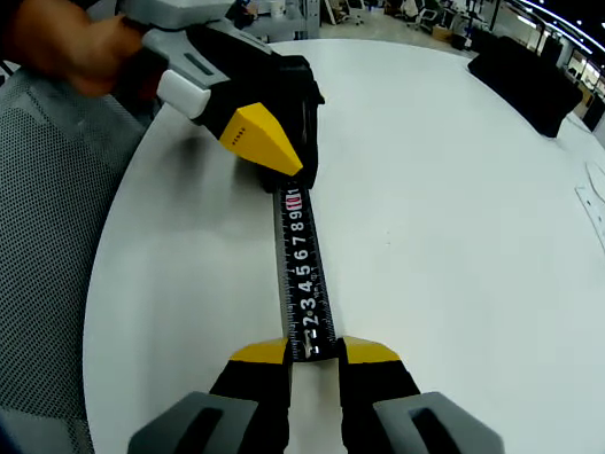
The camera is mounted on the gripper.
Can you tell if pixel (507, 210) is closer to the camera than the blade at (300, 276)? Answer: no
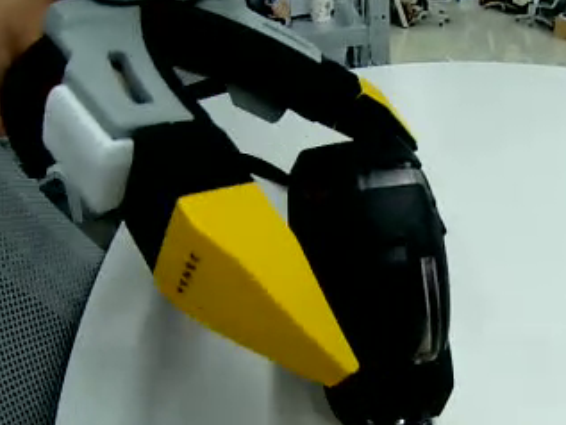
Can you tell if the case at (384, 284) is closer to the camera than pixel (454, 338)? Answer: yes
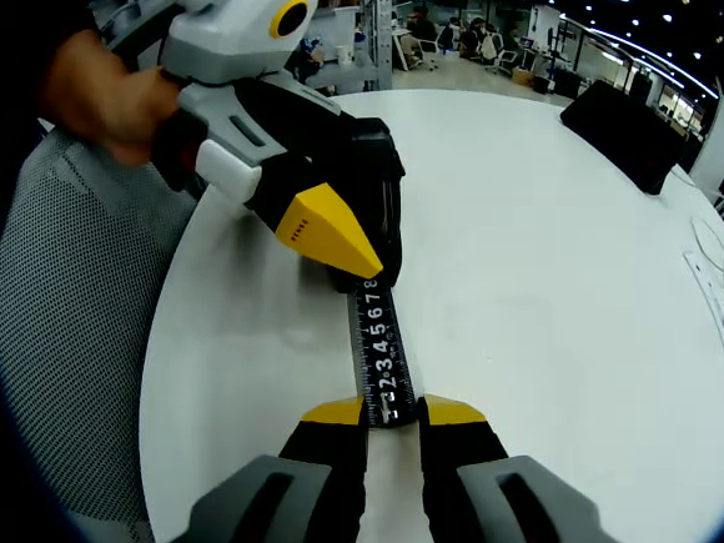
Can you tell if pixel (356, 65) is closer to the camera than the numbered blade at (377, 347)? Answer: no
